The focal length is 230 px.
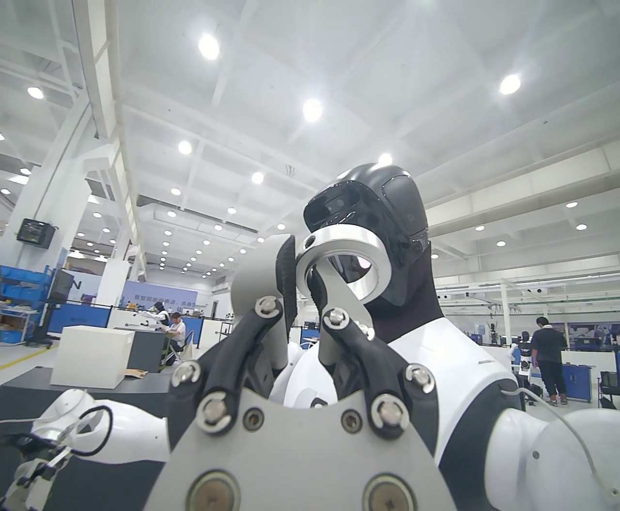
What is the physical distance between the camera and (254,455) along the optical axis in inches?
2.08

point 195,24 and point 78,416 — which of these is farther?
point 195,24

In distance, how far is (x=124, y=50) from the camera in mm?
3723

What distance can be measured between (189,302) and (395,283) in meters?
7.754

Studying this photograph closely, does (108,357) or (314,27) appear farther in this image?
(314,27)

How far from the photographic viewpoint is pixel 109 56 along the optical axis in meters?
3.809

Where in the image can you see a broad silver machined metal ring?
(339, 239)

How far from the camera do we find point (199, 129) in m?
4.928

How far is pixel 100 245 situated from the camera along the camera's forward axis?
23.263 ft

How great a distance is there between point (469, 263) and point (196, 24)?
871.6cm

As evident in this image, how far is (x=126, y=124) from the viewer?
197.08 inches

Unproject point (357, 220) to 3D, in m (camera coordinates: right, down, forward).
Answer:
(0.079, -0.055, 0.335)

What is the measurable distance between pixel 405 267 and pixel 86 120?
24.190 ft

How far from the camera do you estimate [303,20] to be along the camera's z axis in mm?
3076

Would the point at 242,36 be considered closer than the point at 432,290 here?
No

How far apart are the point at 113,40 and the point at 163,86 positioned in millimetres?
1025

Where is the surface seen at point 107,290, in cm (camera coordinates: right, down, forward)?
(-527.9, 84.7, 604.0)

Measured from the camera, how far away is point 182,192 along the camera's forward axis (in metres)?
6.742
